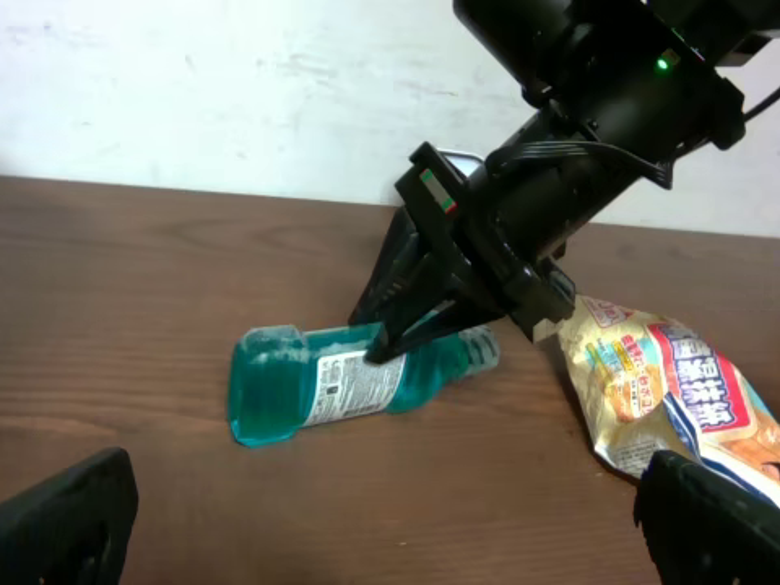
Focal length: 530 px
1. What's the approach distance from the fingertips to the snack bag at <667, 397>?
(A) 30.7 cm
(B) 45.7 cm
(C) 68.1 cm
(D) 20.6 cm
D
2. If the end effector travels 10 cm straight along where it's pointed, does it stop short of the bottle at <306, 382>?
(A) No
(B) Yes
B
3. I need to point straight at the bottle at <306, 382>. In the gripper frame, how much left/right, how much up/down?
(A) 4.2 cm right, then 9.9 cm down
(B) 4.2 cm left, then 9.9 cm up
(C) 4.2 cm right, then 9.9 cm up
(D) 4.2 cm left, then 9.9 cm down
D
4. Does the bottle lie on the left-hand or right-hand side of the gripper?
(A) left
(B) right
A
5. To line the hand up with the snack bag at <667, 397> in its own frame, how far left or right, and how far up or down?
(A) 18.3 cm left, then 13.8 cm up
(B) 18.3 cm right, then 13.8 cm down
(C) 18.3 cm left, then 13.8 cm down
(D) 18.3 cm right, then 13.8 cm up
B
